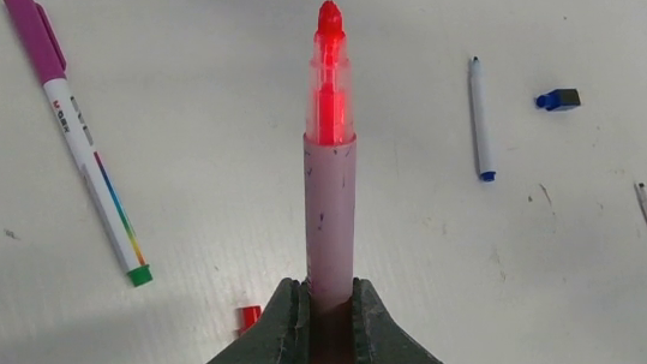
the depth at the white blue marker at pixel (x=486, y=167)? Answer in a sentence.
The white blue marker at pixel (x=486, y=167) sits 13.2 inches from the camera.

